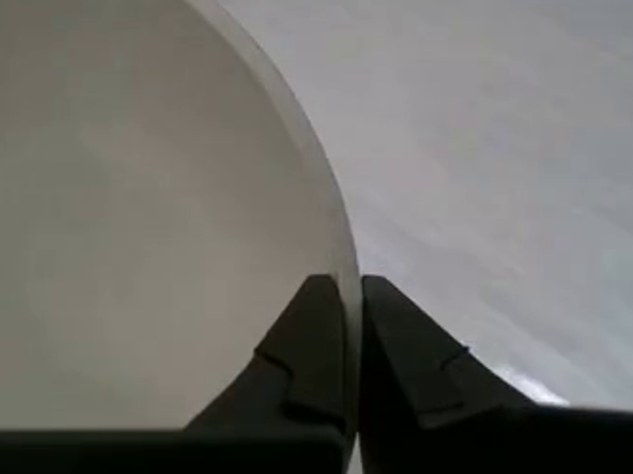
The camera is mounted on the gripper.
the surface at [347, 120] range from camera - 37.6 cm
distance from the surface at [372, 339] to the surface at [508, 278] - 22.3 cm
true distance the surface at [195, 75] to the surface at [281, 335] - 6.3 cm
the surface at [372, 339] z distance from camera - 8.2 cm
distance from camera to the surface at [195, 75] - 12.1 cm
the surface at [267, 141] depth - 12.0 cm
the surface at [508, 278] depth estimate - 29.0 cm
